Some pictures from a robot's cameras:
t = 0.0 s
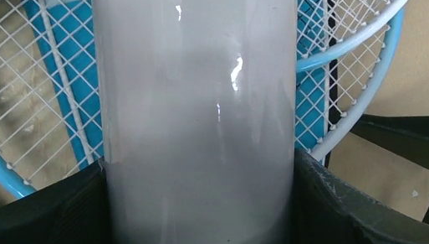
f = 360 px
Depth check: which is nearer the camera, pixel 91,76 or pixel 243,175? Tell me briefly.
Pixel 243,175 is nearer.
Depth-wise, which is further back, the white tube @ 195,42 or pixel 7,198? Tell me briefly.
Pixel 7,198 is deeper.
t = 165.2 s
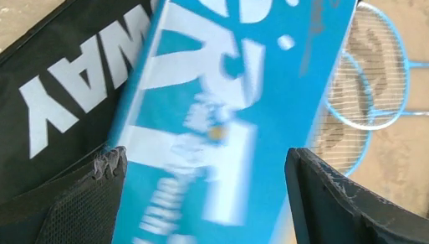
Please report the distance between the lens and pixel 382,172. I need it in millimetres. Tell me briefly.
It's about 573 mm away.
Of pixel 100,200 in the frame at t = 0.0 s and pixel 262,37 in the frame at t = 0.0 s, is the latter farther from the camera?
no
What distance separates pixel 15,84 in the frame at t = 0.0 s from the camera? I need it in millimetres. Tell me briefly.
Depth: 180 mm.
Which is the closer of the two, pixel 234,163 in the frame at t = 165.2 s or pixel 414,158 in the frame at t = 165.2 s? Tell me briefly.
The nearer one is pixel 234,163 in the frame at t = 165.2 s.
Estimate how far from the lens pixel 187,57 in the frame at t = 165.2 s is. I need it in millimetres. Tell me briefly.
Maybe 289 mm.
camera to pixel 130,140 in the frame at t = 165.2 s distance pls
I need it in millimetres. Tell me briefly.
Around 271 mm.
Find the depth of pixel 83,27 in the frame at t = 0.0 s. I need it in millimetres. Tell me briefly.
I'd estimate 180 mm.
